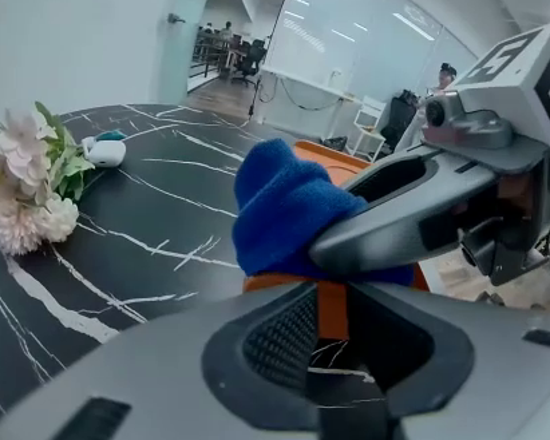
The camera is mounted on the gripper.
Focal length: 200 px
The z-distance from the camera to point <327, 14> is 148.1 centimeters.
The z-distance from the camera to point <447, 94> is 8.5 centimeters.
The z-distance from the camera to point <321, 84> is 202.0 centimeters.
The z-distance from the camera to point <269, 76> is 187.8 centimeters.
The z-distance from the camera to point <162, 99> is 173.0 centimeters.
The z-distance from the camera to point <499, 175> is 6.4 centimeters.
